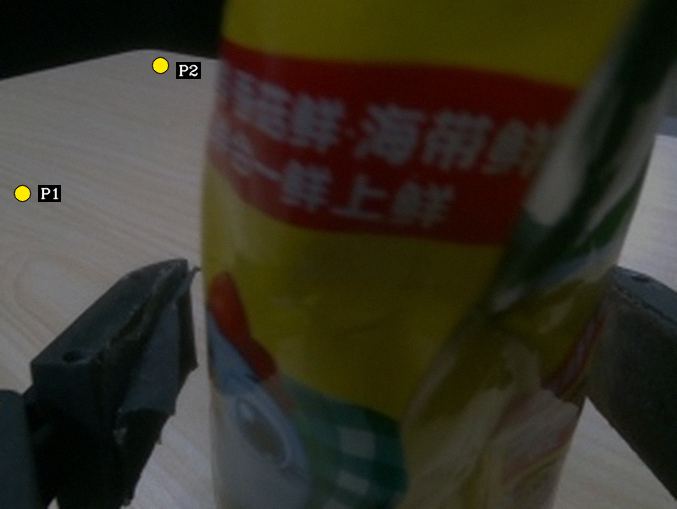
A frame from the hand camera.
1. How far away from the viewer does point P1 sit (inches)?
11.9 inches or so.
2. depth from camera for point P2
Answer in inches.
I'd estimate 21.2 inches.
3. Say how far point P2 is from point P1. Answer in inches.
11.3 inches or so.
